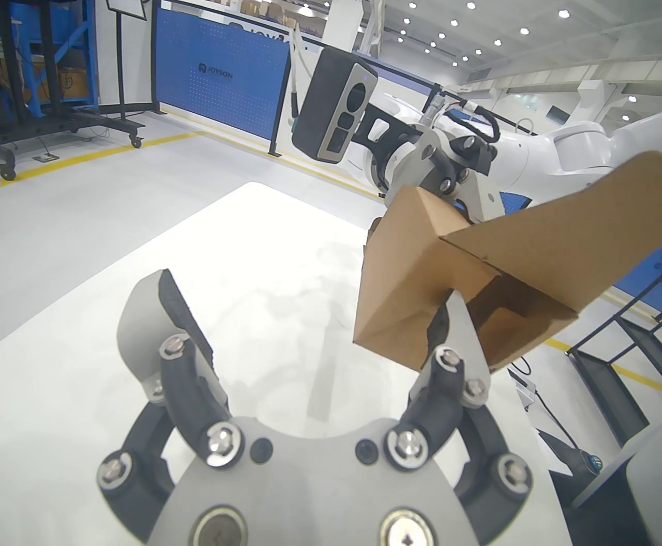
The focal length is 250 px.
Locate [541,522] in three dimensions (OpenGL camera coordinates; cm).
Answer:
(24.0, -26.1, -22.6)

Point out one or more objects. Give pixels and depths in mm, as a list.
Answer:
- carton (409, 278): 114 mm

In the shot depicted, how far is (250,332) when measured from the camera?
0.288 m

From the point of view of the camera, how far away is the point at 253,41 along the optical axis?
2304 mm

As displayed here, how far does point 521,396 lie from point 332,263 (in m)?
1.312

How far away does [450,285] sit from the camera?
0.112 metres

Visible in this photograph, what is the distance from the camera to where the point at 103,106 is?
2196 millimetres

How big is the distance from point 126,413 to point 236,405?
0.282 ft

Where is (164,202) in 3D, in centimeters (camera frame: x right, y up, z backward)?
(-95.0, 46.8, -151.1)

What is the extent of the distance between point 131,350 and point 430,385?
0.094 m

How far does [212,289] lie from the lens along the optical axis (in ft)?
1.036

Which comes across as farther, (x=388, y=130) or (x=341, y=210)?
(x=341, y=210)

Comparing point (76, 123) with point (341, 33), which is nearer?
point (76, 123)

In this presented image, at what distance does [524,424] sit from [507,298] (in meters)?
0.343

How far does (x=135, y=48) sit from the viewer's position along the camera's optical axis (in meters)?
2.312

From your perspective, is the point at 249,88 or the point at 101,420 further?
the point at 249,88

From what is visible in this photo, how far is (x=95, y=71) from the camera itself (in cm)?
201.7

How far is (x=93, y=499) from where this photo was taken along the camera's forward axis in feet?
0.469
